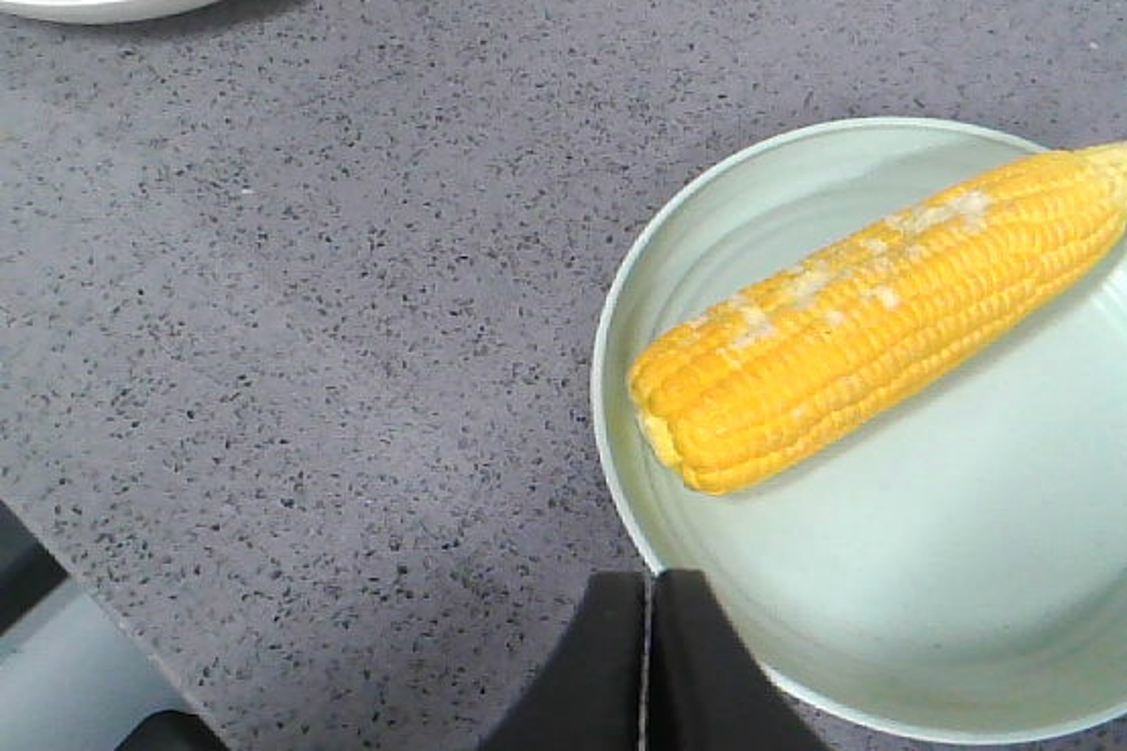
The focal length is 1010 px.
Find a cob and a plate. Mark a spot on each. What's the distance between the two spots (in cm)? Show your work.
Cob: pixel (757, 383), depth ≈ 26.5 cm
Plate: pixel (1001, 566), depth ≈ 28.5 cm
Difference across the image ≈ 8.7 cm
Depth difference = 28.5 - 26.5 = 2.0 cm
Distance = √(difference across the image² + depth difference²) = √(8.7² + 2.0²) = 8.9 cm
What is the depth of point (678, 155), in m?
0.348
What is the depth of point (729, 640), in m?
0.098
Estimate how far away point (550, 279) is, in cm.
32.3
